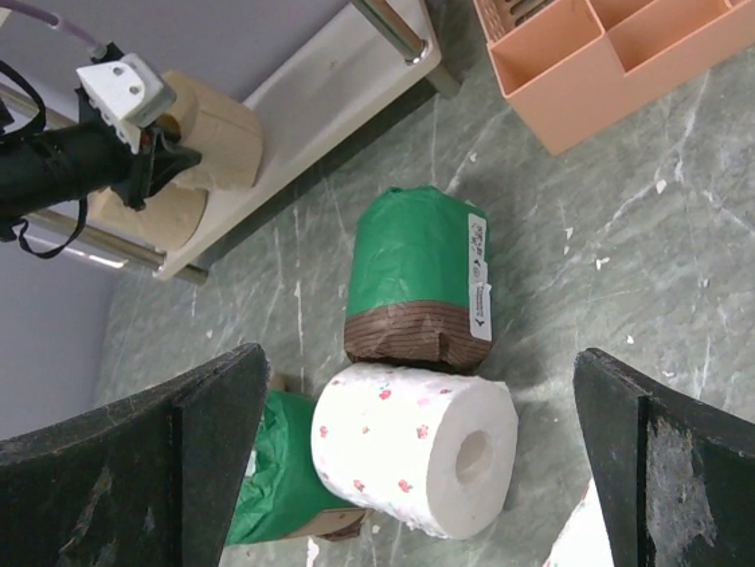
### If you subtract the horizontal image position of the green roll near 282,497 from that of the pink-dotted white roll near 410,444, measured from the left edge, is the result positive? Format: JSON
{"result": "yes"}

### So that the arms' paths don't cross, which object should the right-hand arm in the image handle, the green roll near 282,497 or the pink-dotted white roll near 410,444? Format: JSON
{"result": "the pink-dotted white roll"}

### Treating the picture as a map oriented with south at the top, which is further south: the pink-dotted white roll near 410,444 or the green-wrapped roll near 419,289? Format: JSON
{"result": "the green-wrapped roll"}

